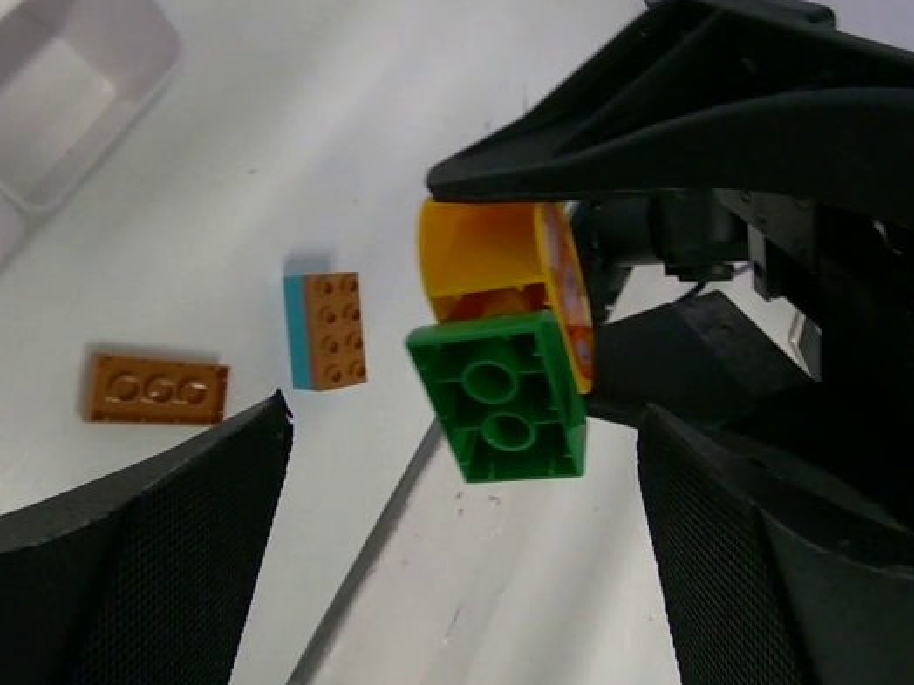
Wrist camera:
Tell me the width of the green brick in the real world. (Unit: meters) I'd put it at 0.034 m.
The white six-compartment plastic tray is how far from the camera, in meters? Looks like 0.299 m.
